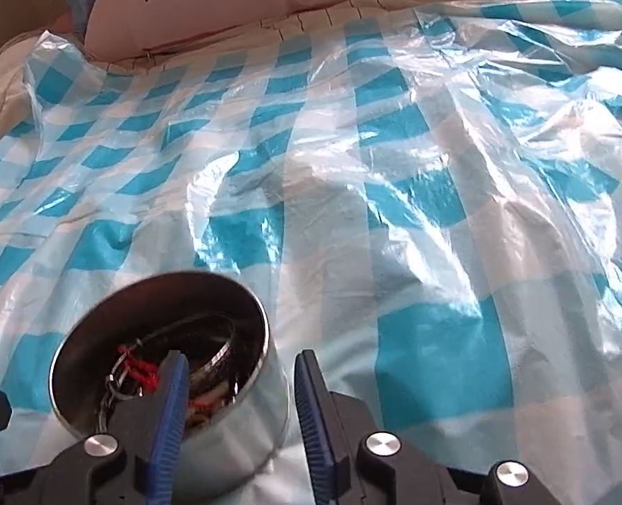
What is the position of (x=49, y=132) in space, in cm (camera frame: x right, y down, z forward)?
(-39.5, -19.0, 55.6)

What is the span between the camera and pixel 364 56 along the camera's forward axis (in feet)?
1.620

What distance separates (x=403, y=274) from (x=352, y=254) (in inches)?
1.33

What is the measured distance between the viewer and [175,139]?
0.447m

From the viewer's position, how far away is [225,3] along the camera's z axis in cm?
72.1

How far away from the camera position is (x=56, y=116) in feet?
1.927

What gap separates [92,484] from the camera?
0.061 m

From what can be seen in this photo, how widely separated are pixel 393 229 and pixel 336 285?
0.044 m

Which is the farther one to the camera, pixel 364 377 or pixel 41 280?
pixel 41 280

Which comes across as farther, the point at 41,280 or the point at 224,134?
the point at 224,134

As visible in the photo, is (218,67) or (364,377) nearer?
(364,377)

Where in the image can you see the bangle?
(222, 358)

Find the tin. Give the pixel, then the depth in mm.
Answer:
[239,449], 147 mm

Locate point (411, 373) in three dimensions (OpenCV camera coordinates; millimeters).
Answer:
(41, 47, 163)

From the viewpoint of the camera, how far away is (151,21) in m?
0.727

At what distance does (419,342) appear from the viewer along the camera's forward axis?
172 millimetres

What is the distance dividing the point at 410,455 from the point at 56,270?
0.292m

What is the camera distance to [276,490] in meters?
0.149

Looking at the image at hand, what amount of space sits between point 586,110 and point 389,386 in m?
0.286
